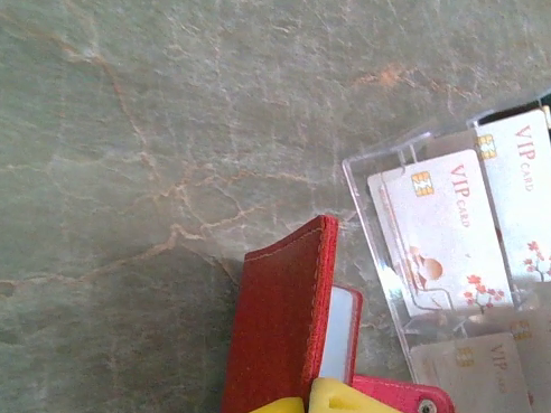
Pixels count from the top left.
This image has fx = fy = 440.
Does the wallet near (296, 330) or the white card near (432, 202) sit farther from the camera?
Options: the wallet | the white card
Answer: the white card
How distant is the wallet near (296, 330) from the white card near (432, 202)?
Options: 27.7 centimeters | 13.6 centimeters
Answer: 13.6 centimeters
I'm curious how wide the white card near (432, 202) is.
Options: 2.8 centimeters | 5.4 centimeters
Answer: 5.4 centimeters
